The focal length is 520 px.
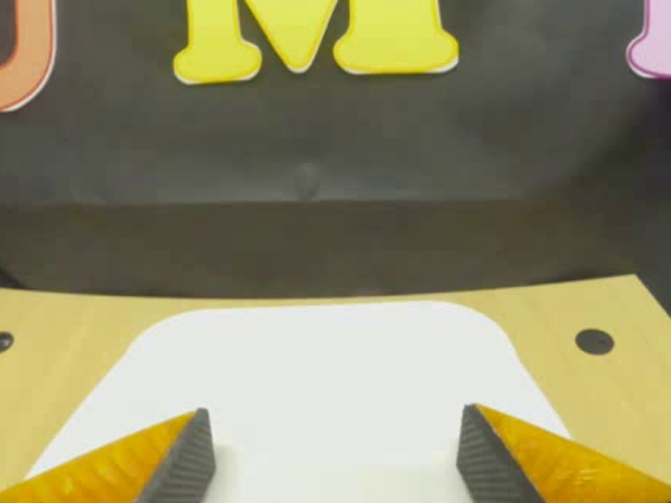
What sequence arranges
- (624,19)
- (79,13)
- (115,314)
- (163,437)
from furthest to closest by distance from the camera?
(115,314)
(79,13)
(624,19)
(163,437)

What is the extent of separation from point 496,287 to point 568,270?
120mm

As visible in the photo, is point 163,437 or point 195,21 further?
point 195,21

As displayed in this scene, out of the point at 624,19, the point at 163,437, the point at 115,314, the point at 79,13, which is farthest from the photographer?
the point at 115,314

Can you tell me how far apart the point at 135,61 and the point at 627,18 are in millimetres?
619

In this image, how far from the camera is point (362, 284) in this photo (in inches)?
29.14

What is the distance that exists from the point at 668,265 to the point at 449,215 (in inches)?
15.90

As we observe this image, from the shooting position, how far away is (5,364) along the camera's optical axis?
582mm

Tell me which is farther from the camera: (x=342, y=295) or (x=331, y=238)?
(x=342, y=295)

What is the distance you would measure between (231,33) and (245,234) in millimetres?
304

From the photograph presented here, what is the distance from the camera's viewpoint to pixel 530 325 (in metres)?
0.66

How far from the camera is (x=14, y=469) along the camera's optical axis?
1.399 ft

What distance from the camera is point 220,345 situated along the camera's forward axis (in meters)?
0.25

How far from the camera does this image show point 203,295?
0.77 metres

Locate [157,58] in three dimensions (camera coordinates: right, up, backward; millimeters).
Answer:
(-224, 268, -550)

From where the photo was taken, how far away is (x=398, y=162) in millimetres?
609

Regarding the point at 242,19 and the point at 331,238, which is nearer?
the point at 242,19

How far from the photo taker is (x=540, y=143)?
578mm

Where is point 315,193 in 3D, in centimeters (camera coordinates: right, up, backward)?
(-2.5, 8.4, -63.8)

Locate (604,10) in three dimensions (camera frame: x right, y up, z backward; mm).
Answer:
(324, 317, -463)

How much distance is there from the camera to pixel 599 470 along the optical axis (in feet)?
0.33

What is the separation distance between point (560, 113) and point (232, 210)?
44.9cm

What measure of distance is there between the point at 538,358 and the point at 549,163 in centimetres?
28.7
